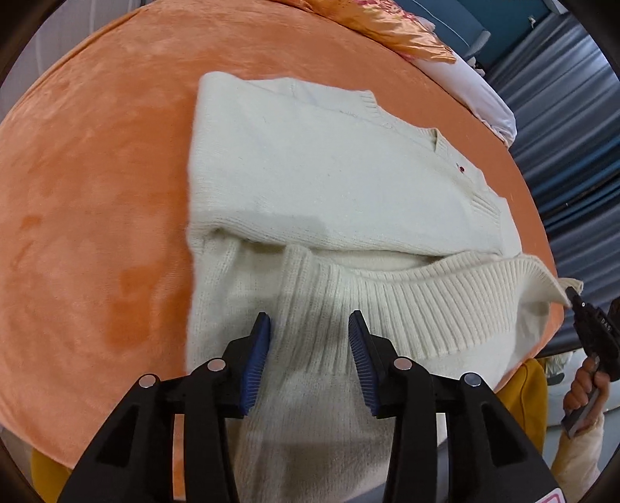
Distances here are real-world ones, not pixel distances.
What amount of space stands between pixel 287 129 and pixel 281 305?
12.3 centimetres

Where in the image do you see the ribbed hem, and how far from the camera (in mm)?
[407, 310], 146 mm

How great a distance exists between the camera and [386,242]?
157 mm

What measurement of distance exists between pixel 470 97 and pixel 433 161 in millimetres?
900

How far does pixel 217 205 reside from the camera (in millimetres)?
119

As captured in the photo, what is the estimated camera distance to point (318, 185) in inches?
5.90

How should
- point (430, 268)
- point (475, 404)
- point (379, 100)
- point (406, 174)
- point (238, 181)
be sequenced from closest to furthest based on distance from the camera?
1. point (475, 404)
2. point (238, 181)
3. point (430, 268)
4. point (406, 174)
5. point (379, 100)

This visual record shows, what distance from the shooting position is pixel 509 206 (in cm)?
44.4

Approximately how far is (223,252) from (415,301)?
12.6 cm

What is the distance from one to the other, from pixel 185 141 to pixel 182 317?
12.4 cm

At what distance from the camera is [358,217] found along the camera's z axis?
0.15 metres

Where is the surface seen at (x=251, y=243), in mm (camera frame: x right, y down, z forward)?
(-33, -9, 129)

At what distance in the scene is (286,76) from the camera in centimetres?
22.7

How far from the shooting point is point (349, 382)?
0.372 feet

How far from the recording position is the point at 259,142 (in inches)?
5.60

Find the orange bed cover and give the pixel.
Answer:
[97,194]

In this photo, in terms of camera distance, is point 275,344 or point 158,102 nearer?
point 275,344

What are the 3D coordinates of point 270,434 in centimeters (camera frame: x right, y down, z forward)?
(-2.0, 8.4, 9.1)

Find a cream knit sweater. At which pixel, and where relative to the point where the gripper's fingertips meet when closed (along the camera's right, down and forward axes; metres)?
(329, 174), offset (0.013, -0.093, 0.027)

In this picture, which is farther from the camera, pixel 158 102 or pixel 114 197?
pixel 158 102
